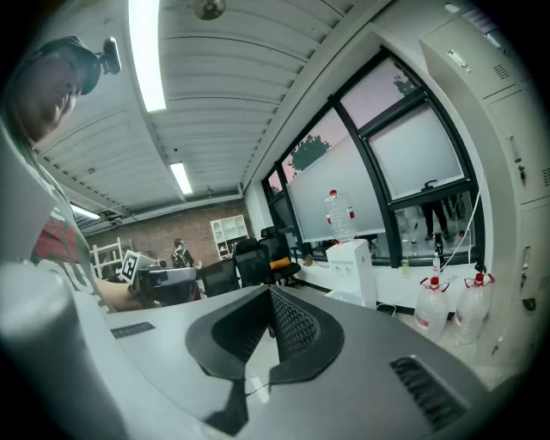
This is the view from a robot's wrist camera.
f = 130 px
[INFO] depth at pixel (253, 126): 186 cm
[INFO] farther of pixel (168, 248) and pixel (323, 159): pixel (168, 248)
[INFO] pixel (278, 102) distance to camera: 149 cm
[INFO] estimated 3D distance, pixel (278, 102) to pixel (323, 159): 107 cm
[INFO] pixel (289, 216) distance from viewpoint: 284 cm
